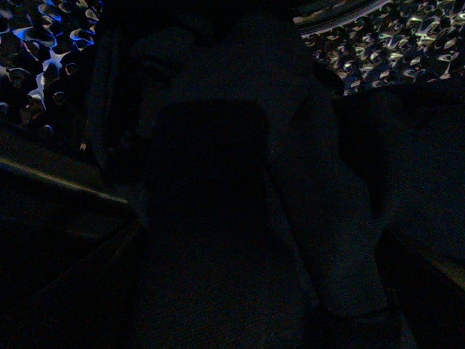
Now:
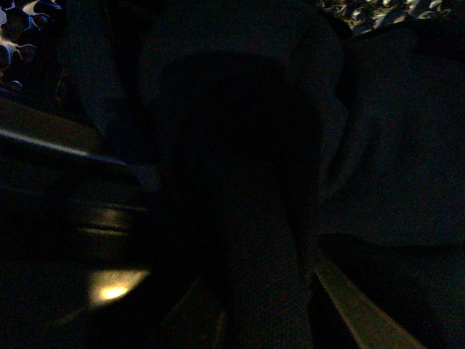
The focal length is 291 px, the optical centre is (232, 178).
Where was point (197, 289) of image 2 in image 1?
on the gripper
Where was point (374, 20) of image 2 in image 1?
[362, 72]
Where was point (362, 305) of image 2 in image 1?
on the gripper
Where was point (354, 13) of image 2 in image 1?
[345, 64]
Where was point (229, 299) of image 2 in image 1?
on the gripper
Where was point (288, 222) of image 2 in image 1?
on the gripper
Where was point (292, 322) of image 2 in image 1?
on the gripper
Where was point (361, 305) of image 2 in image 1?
on the gripper
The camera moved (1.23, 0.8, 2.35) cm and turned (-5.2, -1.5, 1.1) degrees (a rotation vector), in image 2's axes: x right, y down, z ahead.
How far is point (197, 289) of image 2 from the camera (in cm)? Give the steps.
Same point in image 1: it moves with the camera, so can't triangulate
Estimated depth ≈ 6.5 cm
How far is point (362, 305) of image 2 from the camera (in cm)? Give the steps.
Same point in image 1: it moves with the camera, so can't triangulate
Estimated depth ≈ 6.4 cm
